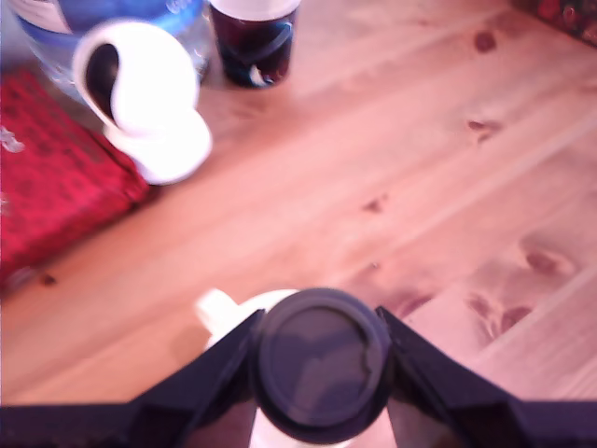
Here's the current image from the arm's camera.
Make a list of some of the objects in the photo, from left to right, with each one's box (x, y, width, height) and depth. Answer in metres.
red patterned box: [0, 70, 153, 217], 0.292 m
clear plastic water bottle: [7, 0, 205, 102], 0.306 m

